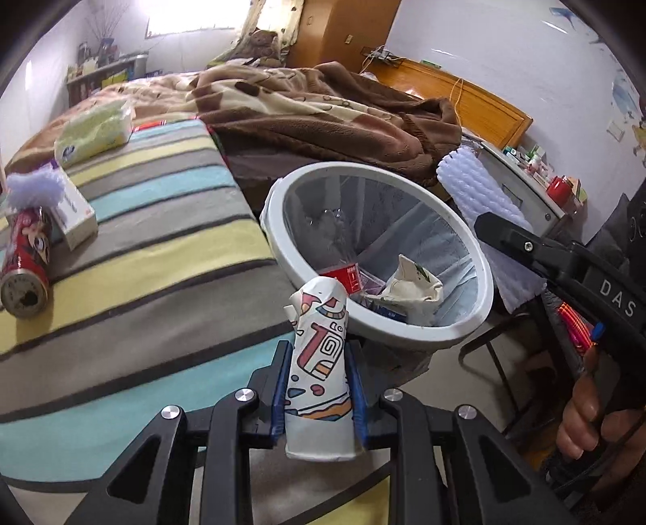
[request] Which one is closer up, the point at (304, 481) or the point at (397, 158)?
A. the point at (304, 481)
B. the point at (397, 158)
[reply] A
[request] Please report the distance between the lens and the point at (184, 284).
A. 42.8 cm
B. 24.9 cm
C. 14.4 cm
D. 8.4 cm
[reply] C
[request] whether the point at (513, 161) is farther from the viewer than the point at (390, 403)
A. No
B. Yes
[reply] B
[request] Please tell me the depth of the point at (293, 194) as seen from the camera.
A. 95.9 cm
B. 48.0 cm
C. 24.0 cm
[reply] C
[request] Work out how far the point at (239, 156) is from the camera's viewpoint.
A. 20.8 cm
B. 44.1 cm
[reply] B
